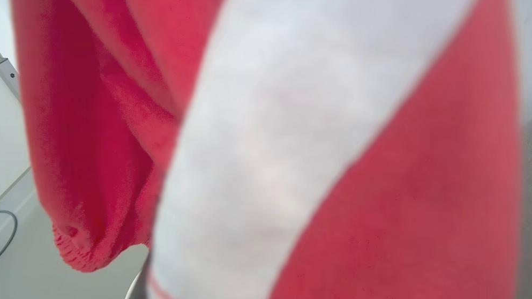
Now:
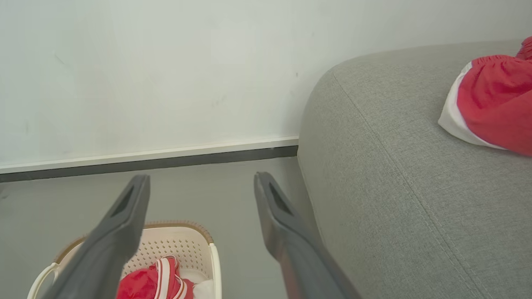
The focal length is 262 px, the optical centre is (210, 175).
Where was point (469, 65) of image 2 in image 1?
out of view
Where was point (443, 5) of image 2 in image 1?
out of view
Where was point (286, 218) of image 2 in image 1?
moved
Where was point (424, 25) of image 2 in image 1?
out of view
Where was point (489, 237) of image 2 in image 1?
out of view
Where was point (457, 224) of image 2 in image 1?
out of view
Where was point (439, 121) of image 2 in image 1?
out of view
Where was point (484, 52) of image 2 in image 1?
out of view
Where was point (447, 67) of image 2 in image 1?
out of view
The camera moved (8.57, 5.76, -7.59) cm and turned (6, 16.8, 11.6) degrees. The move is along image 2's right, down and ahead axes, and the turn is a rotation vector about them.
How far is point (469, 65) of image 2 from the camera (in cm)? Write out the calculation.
Match in image 1: out of view, so can't triangulate
Depth by eye ≈ 28.2 cm
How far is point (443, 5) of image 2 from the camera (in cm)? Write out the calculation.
Match in image 1: out of view, so can't triangulate
Depth by eye ≈ 50.0 cm
